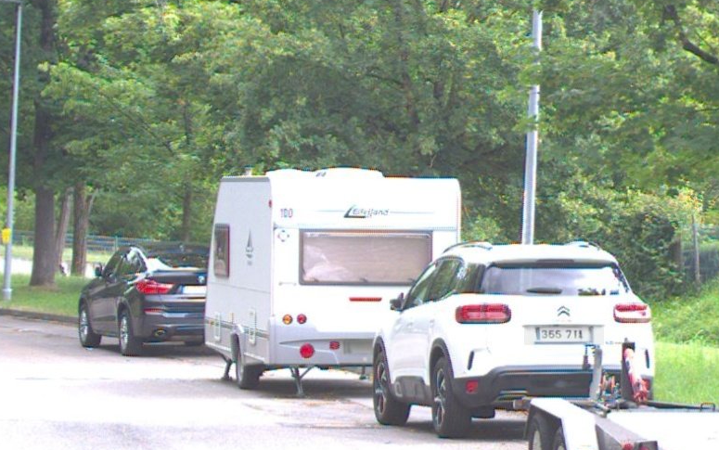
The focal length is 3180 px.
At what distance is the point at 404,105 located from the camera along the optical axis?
1844 inches

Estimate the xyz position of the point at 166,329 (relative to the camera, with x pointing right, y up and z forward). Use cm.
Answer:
(-276, -149, 4563)

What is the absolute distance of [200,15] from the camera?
49.2 metres

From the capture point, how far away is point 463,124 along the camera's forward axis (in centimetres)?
4482

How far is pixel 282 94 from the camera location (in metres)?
45.1

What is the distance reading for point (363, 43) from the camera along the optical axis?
44715mm

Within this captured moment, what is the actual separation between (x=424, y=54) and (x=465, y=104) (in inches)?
36.9

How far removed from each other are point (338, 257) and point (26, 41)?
34.9m

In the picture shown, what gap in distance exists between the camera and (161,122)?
5961 cm

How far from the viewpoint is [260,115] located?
161 feet

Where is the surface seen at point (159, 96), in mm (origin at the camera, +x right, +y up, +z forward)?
(-3583, 2269, 57184)

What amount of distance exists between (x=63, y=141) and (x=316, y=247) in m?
34.2

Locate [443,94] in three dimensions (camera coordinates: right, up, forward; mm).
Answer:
(1202, 1841, 45138)

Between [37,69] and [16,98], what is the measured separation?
131 centimetres

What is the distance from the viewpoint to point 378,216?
3503 cm

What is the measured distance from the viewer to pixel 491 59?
43.5 m
